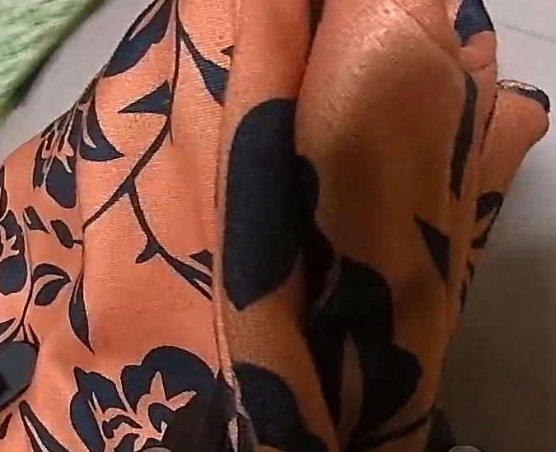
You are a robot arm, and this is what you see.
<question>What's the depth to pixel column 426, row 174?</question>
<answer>7.1 cm</answer>
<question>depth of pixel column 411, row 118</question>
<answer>6.8 cm</answer>
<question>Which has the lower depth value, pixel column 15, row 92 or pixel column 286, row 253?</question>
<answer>Pixel column 286, row 253</answer>
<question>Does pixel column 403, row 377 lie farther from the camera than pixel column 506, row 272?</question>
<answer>No</answer>
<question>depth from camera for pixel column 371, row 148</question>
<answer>6.7 cm</answer>
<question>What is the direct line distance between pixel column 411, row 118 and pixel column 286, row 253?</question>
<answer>2.5 cm</answer>
